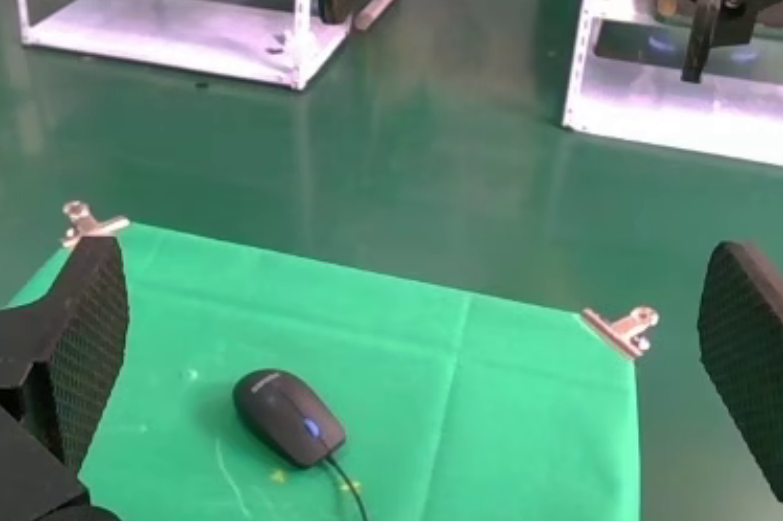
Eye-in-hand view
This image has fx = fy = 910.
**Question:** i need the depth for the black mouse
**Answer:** Around 0.729 m.

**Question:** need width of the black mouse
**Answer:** It measures about 0.053 m.

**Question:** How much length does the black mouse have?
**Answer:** Estimated 0.094 m.

